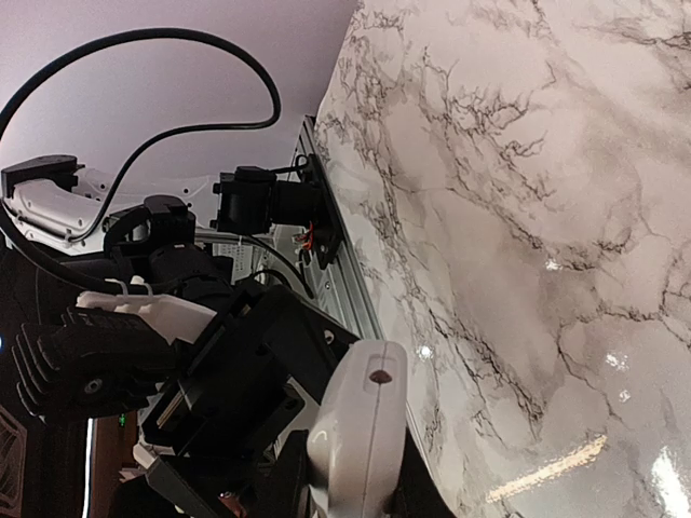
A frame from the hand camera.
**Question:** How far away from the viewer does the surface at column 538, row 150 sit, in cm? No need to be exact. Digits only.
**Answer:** 18

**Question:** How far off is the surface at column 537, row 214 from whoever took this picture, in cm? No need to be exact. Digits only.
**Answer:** 19

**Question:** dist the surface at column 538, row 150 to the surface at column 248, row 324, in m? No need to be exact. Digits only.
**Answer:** 0.18

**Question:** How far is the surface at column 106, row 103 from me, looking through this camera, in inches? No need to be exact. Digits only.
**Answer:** 21

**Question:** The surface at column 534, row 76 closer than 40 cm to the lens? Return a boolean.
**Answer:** true

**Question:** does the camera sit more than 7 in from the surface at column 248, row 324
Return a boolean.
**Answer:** false

